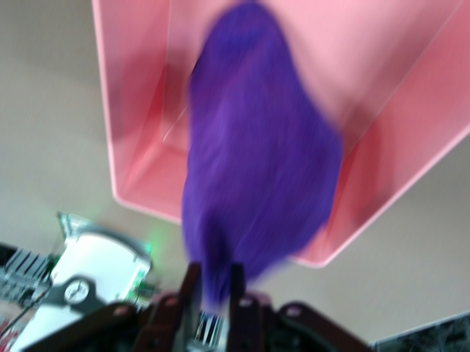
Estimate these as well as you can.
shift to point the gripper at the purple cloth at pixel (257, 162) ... Right 3 centimetres and up 6 centimetres
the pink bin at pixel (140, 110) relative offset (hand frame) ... Left 8 centimetres, up 11 centimetres and forward 13 centimetres
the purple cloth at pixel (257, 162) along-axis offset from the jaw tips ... 8 centimetres
